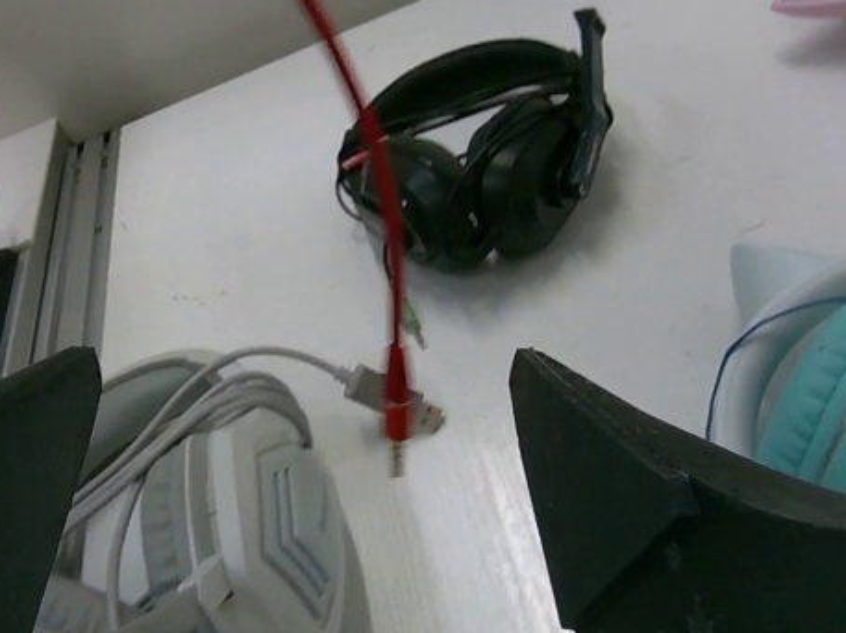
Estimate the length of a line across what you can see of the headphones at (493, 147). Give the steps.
Actual span ≈ 11.8 cm
Endpoints: (394, 174), (611, 117)
Span in the image = sqrt((611 - 394)^2 + (174 - 117)^2) = 224 px
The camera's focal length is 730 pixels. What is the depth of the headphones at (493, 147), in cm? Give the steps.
Distance = focal length * actual span / span in the image = 730 * 11.8 / 224 = 38.5 cm
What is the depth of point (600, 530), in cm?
10.0
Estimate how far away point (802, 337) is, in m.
0.254
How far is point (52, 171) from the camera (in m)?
0.667
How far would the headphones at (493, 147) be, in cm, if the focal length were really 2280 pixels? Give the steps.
Distance = focal length * actual span / span in the image = 2280 * 11.8 / 224 = 120.1 cm
